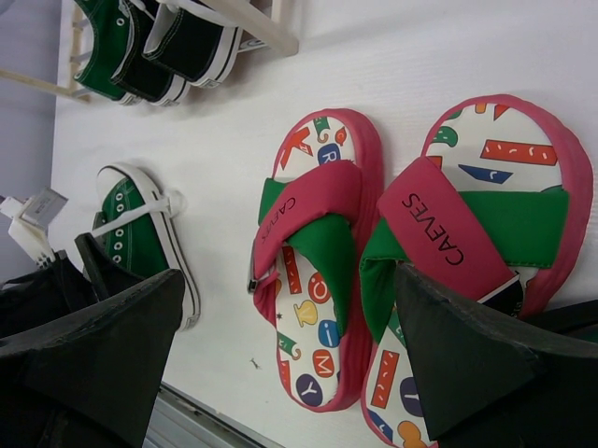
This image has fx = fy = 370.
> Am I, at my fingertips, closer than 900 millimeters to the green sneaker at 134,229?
Yes
